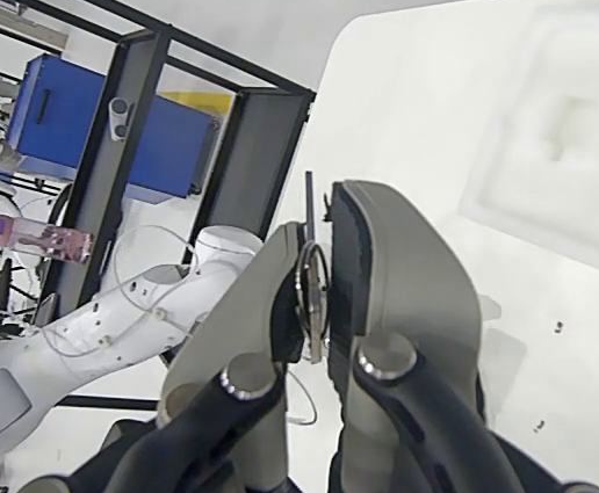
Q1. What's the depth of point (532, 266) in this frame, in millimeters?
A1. 480 millimeters.

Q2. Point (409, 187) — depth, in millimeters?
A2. 618 millimeters.

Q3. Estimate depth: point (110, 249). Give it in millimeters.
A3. 1184 millimeters.

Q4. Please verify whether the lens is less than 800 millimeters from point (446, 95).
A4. Yes.

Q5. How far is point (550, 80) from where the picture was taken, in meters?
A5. 0.475 meters.

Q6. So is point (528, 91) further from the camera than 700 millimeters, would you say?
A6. No.

